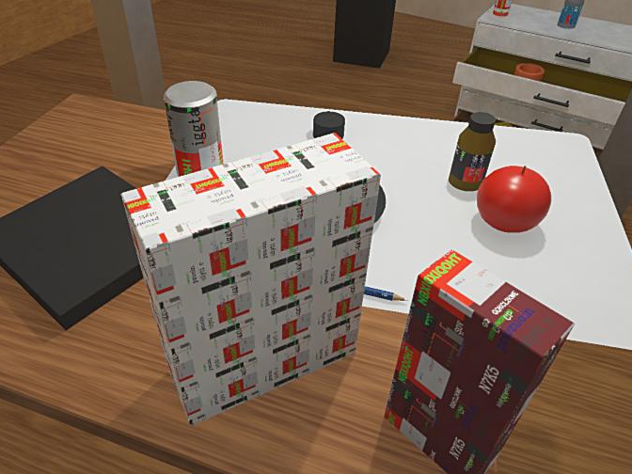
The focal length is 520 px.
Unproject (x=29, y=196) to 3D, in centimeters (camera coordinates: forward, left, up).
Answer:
(67.5, 38.3, 5.5)

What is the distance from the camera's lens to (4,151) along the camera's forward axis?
75.0cm

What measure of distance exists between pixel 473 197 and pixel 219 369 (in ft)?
1.41

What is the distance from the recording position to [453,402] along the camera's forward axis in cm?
38.0

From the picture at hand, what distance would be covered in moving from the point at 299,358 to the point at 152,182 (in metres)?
0.36

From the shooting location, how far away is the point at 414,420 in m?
0.43

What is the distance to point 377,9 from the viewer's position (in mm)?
2620

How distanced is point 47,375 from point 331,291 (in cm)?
28.4

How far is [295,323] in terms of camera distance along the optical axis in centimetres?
43.1

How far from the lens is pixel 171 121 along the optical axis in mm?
645

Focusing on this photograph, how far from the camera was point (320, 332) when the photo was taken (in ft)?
1.50

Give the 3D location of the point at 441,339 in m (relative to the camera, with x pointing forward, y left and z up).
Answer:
(0.356, -0.083, -0.068)

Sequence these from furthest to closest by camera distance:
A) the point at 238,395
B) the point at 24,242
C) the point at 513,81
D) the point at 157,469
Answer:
1. the point at 513,81
2. the point at 157,469
3. the point at 24,242
4. the point at 238,395

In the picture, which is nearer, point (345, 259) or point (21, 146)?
point (345, 259)

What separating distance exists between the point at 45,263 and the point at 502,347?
46.7 centimetres

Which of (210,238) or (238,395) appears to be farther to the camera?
(238,395)

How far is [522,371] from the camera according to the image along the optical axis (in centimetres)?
31.6
